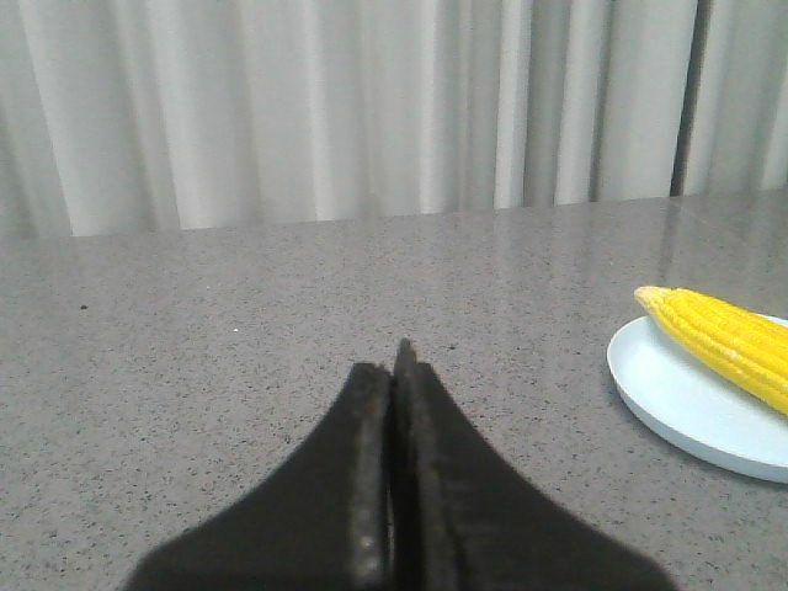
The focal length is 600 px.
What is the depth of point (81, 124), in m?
0.72
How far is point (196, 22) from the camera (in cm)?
69.2
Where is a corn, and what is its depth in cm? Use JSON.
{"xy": [740, 344], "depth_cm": 40.4}
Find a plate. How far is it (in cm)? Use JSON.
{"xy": [682, 400], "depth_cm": 40.9}
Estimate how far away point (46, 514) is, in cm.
34.2
